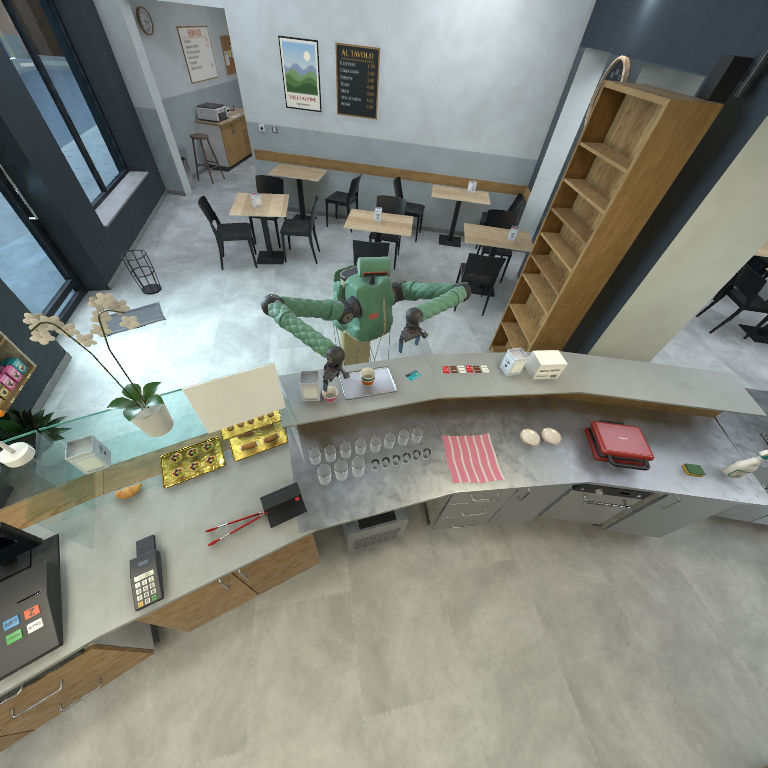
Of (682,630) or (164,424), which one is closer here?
(164,424)

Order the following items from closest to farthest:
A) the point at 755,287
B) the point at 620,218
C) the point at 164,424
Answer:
the point at 164,424 → the point at 620,218 → the point at 755,287

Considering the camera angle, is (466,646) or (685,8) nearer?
(466,646)

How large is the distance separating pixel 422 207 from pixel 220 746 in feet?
20.467

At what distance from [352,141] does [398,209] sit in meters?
1.469

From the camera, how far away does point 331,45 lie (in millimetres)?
4286

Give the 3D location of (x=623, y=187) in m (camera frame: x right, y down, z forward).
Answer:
(1.434, -1.176, 1.946)

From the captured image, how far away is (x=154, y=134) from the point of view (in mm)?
5359

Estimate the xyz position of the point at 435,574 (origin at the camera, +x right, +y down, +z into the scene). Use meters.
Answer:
(0.356, 1.319, 2.250)

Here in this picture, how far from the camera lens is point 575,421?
2.135 m

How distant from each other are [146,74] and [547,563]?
7953 mm

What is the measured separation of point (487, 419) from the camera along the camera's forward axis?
2090mm

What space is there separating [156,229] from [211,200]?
4.433ft

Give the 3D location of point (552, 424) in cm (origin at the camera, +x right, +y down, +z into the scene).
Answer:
(109.1, 26.2, 210.4)

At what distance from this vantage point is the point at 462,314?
4.271m

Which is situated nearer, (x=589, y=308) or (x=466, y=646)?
(x=466, y=646)

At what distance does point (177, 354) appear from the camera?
3414mm

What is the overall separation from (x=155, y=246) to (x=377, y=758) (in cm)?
604.0

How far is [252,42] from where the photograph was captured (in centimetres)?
437.5

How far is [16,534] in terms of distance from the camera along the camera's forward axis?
4.097 ft

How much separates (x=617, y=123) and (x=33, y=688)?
4319 millimetres

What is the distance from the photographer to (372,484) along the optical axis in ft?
5.720

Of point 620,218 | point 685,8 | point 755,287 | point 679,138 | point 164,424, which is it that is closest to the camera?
point 164,424
